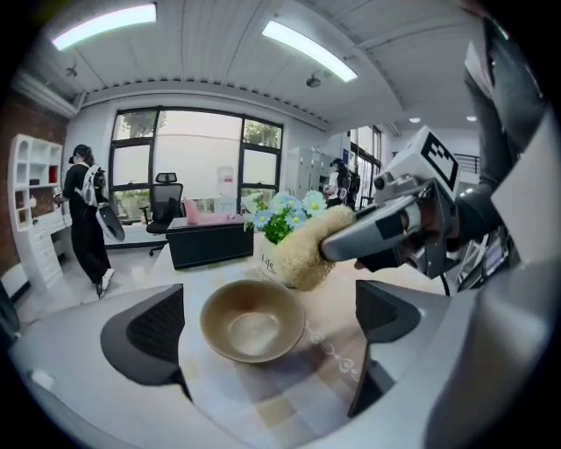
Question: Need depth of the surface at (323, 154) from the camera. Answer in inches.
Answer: About 103.3 inches

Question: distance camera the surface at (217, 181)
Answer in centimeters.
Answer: About 201.8 centimeters

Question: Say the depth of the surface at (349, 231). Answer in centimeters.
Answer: About 10.5 centimeters

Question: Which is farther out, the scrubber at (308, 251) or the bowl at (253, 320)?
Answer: The bowl

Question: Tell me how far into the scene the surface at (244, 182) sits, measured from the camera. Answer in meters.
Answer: About 2.715 meters

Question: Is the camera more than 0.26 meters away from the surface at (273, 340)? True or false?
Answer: False

